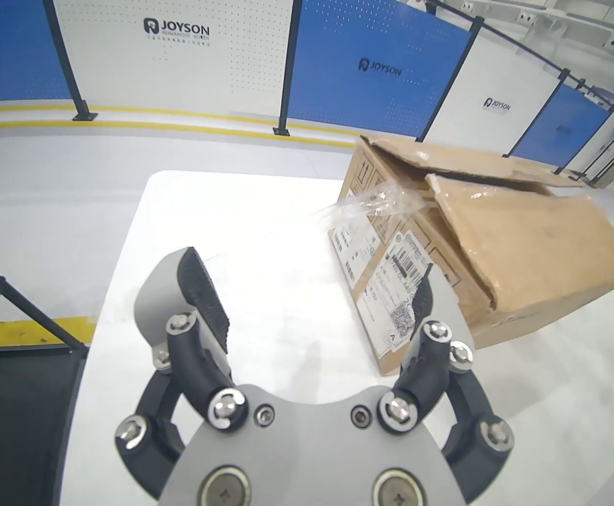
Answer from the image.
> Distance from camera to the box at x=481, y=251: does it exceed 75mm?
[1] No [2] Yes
[2] Yes
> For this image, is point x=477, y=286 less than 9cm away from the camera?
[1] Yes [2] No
[2] No
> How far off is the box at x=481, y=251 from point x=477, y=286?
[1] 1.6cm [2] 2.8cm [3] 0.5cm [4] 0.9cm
[2] 2.8cm
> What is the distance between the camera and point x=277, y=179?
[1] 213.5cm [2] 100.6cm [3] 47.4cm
[3] 47.4cm
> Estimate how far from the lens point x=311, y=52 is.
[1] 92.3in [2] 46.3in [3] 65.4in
[3] 65.4in
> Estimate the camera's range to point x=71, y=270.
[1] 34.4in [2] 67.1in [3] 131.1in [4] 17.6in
[1] 34.4in
